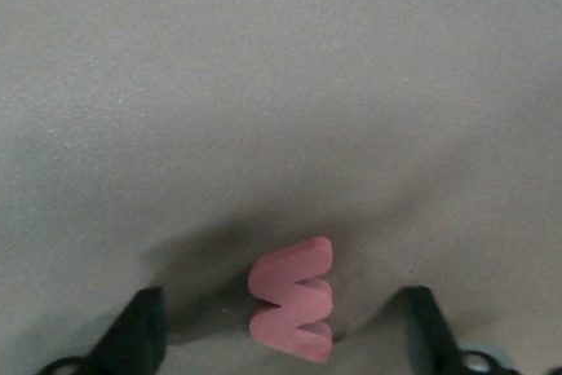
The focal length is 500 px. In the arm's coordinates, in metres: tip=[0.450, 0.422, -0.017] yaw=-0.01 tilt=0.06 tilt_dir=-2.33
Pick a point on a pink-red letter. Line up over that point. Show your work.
Pink-red letter: pixel (295, 300)
Spot straight below the gripper: (285, 301)
Gap right in the image: about 0.005 m
Gap up in the image: about 0.012 m
Image right, in the arm's axes = (cos(yaw), sin(yaw)) = (cos(-0.01), sin(-0.01)) = (1.000, -0.010)
Image up, in the arm's axes = (-sin(yaw), cos(yaw)) = (0.010, 1.000)
Move = gap right * image right + gap up * image up = 0.005 * (1.000, -0.010) + 0.012 * (0.010, 1.000) = (0.005, 0.012) m
New position = tip + move = (0.450, 0.422) + (0.005, 0.012) = (0.455, 0.434) m
Distance to move = sqrt(0.005^2 + 0.012^2) = 0.013 m
Lined up before moving (within 0.02 m)? 0.013 < 0.02, so yes
